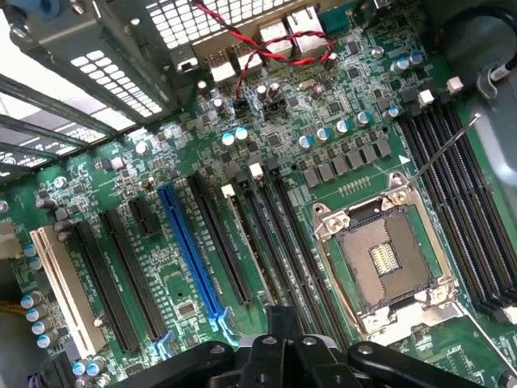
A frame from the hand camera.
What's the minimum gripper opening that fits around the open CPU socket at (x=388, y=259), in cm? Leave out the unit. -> 7.8
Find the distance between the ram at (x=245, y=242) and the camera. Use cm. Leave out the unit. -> 21.1
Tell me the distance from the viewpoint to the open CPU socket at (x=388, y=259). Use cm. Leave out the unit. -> 21.3
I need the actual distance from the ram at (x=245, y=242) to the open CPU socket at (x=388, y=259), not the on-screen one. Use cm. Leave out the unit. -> 9.7
